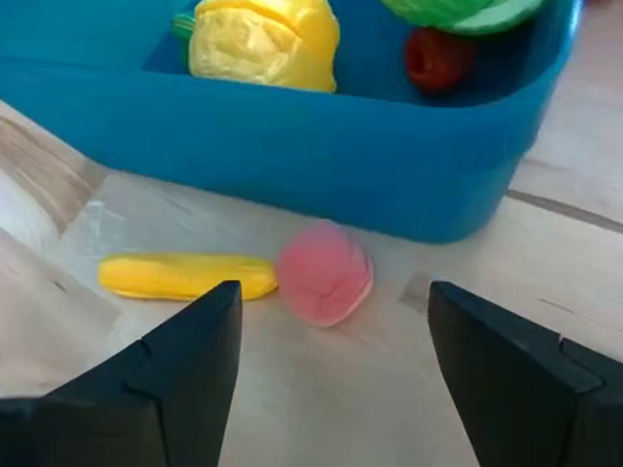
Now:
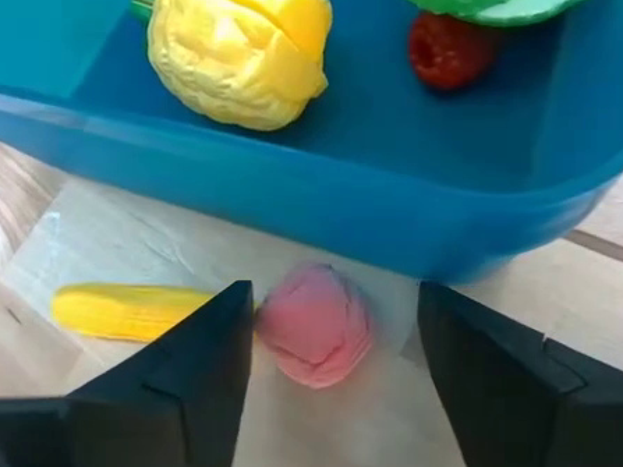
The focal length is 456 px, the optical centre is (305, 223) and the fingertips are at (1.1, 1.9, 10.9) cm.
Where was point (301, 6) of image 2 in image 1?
[316, 21]
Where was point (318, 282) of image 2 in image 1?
[327, 235]
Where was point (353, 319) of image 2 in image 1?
[355, 265]
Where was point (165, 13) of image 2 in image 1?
[206, 28]
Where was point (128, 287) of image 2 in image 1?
[167, 254]
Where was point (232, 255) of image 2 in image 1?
[252, 228]
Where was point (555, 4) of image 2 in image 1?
[513, 14]
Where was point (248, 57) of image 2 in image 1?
[275, 59]
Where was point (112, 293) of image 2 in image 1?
[153, 258]
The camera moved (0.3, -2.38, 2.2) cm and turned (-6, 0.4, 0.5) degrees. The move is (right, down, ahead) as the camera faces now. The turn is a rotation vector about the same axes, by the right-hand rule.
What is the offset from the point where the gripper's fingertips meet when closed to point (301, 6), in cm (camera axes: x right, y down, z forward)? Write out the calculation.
Same point in image 1: (316, 21)
Lens distortion: small
Without the rotation = (316, 21) rotated by (6, -0.4, -0.5) degrees = (311, -39)
Shift in y = -39 - 6 = -45 px
Pixels from centre = -39 - 223 = -262 px
Depth = (focal length · move down - pixels from centre · move ahead) / shift = (456 · (-2.38) - (-262) · 2.2) / (-45) = (-1085.28 - (-576.4)) / (-45) = -508.88 / (-45) = 11.3 cm
Right of the camera = (x - centre x) · depth / focal length = (301 - 305) · 11.3 / 456 = -0.1 cm
Down from the camera = (y - centre y) · depth / focal length = (6 - 223) · 11.3 / 456 = -5.4 cm
From the fingertips = (right, down, depth) - fingertips = (-0.1, -5.4, 11.3) - (1.1, 1.9, 10.9) = (-1.2, -7.3, 0.4) cm
Between the fingers? no
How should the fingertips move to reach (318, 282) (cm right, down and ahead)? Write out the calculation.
Same point in image 1: (327, 235)
Lens distortion: small
Without the rotation = (327, 235) rotated by (6, -0.4, -0.5) degrees = (324, 187)
Shift in y = 187 - 282 = -95 px
Pixels from centre = 187 - 223 = -36 px
Depth = (focal length · move down - pixels from centre · move ahead) / shift = (456 · (-2.38) - (-36) · 2.2) / (-95) = (-1085.28 - (-79.2)) / (-95) = -1006.08 / (-95) = 10.6 cm
Right of the camera = (x - centre x) · depth / focal length = (318 - 305) · 10.6 / 456 = 0.3 cm
Down from the camera = (y - centre y) · depth / focal length = (282 - 223) · 10.6 / 456 = 1.4 cm
From the fingertips = (right, down, depth) - fingertips = (0.3, 1.4, 10.6) - (1.1, 1.9, 10.9) = (-0.8, -0.5, -0.3) cm
Between the fingers? yes
